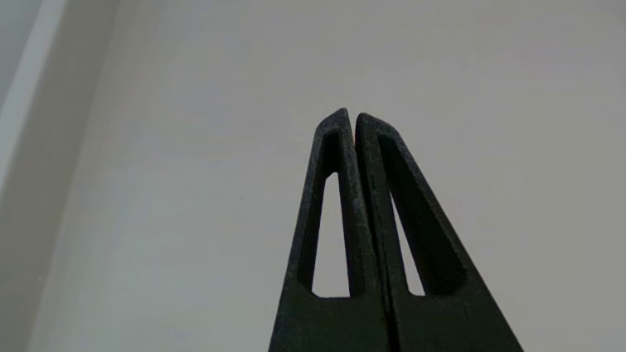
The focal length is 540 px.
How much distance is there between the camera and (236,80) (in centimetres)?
35.8

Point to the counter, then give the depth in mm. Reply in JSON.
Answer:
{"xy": [366, 19], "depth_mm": 387}

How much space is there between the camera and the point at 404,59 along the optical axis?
0.368 metres

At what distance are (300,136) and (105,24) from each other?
0.522 feet

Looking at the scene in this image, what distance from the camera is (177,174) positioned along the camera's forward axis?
322mm

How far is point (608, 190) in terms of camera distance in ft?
1.046

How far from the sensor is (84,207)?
0.310m

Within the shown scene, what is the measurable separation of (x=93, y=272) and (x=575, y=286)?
262 mm

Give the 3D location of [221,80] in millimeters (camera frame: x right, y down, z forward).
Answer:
(-61, -65, 358)

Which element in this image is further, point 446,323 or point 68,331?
point 68,331

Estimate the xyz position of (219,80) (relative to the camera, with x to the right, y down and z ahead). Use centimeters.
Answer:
(-6.3, -6.5, 35.8)

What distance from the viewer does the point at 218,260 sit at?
0.969 ft

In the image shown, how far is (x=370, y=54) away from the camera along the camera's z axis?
37.1cm

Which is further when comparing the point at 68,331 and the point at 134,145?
the point at 134,145

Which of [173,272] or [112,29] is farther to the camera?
[112,29]

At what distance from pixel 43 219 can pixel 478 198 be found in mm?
243

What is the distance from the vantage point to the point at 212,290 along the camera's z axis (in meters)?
0.287

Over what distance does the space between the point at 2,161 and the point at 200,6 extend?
0.198 metres
